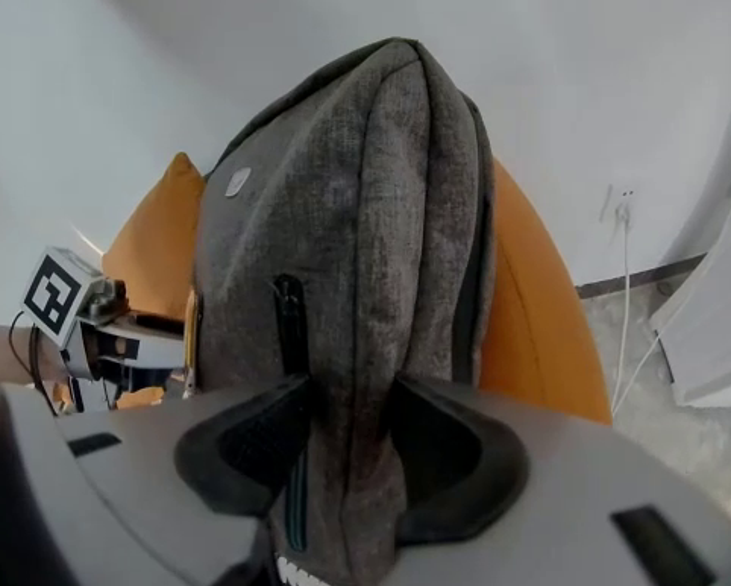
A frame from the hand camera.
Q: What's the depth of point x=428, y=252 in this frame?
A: About 107 mm.
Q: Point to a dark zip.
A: x=290, y=321
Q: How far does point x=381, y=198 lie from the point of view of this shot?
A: About 96 mm.
